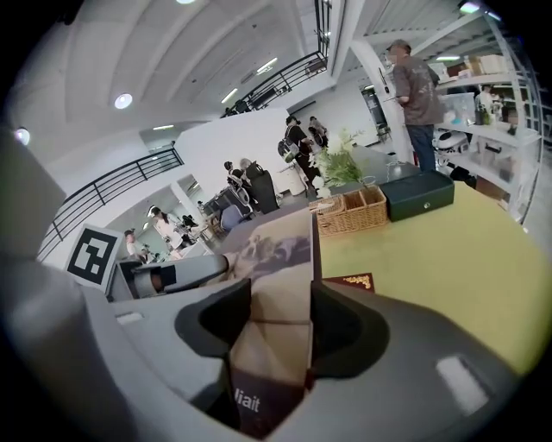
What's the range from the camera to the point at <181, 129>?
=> 4.23 m
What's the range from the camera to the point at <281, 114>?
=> 2.65 m
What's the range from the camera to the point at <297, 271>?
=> 0.11 m
